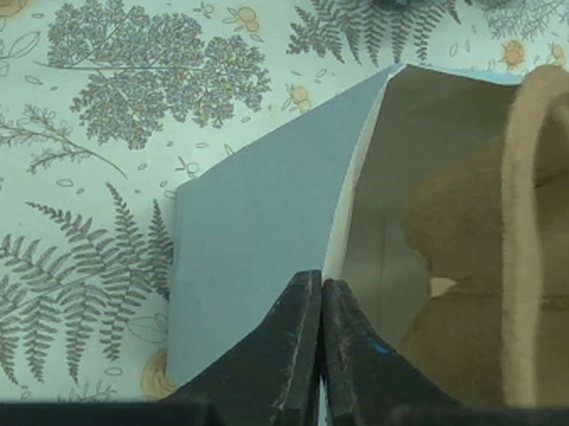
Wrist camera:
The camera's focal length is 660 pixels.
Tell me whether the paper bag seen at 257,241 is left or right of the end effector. left
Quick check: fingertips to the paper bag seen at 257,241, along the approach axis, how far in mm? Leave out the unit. 67
